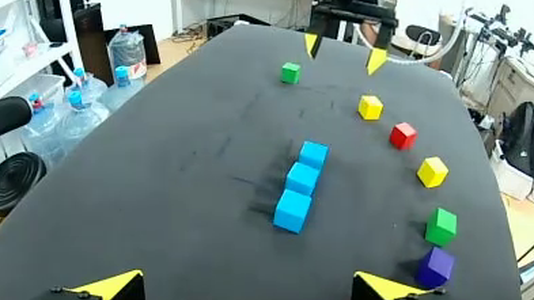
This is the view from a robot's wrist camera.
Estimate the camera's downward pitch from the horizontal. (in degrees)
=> 41 deg
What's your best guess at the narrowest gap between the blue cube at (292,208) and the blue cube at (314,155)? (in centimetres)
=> 5.5 centimetres
